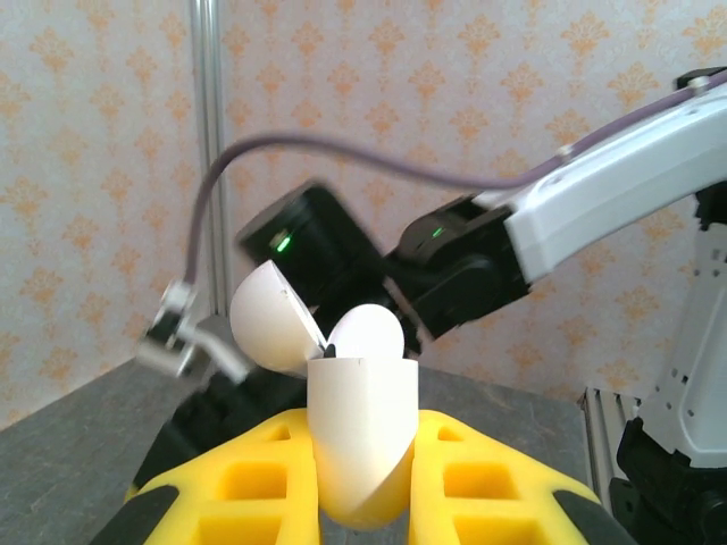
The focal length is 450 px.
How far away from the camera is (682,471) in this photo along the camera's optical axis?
362mm

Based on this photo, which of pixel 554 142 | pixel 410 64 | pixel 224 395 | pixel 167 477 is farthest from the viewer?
pixel 410 64

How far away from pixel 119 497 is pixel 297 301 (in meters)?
0.521

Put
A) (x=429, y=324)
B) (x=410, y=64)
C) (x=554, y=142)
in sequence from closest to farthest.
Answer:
(x=429, y=324) < (x=554, y=142) < (x=410, y=64)

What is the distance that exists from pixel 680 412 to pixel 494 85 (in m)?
0.497

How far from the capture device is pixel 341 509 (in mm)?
74

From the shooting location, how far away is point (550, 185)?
272 millimetres

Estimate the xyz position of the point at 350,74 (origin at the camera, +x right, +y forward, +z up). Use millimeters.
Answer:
(-13, 736, 330)

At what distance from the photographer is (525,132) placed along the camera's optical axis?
0.663 metres

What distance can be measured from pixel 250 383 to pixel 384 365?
0.685 feet

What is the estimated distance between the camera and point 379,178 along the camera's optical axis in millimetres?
768

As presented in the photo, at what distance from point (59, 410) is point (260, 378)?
0.511 meters

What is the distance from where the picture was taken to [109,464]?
1.718 ft

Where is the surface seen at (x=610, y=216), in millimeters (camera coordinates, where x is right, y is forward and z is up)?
(157, 276, 36)

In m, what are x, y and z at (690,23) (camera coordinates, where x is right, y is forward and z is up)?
(0.420, 0.561, 0.317)

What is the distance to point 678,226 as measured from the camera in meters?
0.621

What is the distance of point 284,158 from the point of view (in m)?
0.827

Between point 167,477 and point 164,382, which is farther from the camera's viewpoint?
point 164,382

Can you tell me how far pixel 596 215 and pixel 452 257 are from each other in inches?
3.80

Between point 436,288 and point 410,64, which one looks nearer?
point 436,288

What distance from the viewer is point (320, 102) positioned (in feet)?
2.524

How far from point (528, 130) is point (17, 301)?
0.756 meters
